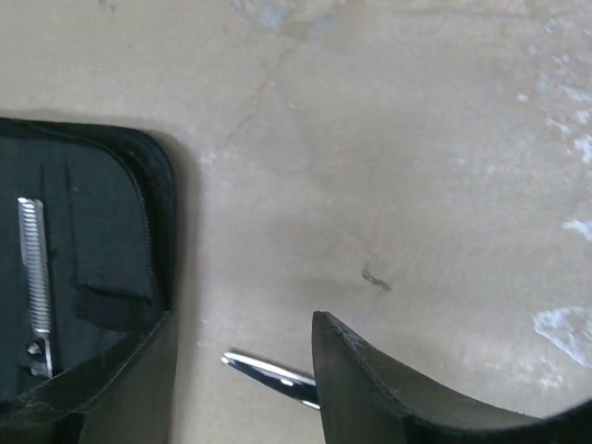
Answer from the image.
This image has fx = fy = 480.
Seen from the camera, the spot at pixel <155, 258> lies at a depth of 19.7 cm.
The spot at pixel <124, 1> has a depth from the camera of 19.9 cm.
The z-distance from the camera to the spot at pixel <319, 93> is 19.1 cm.
Measured from the camera, the spot at pixel <287, 302> is 20.3 cm away.
